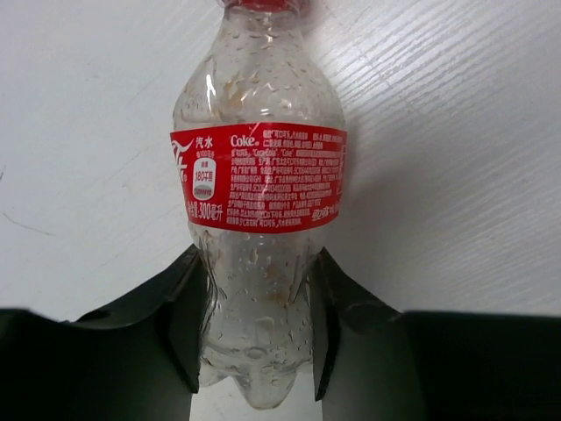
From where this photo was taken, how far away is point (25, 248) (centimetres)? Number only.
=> 21.1
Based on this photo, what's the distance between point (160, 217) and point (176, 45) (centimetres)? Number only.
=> 8.3
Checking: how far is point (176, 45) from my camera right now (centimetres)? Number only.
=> 15.4
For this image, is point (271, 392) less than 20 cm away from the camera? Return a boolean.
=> True
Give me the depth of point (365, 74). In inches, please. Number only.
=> 5.4
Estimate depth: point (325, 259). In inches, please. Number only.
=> 4.8
